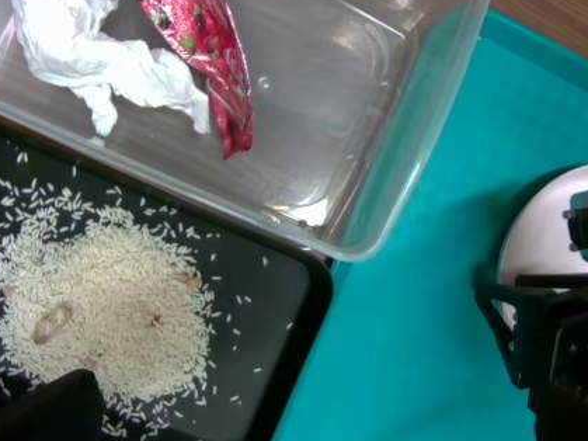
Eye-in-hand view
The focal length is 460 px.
Query: Depth ordering question: point (395, 158) in front of point (468, 103) relative to the camera?
Result: Yep
Query: What distance is point (76, 415) from the camera at, in mm?
Result: About 88 mm
Query: How far away does point (463, 6) sit from the point where this was shot, in mm?
Result: About 248 mm
Query: What distance is point (533, 24) from the camera at, in mm?
Result: About 354 mm
Query: At what distance from the camera does point (526, 416) appear, in mm?
Result: About 358 mm
Query: Under 200 mm from the camera, point (487, 118)?
Result: Nope
Query: If you stretched a string from point (395, 158) straight to point (533, 24), how long would it be, in mm?
Result: About 191 mm
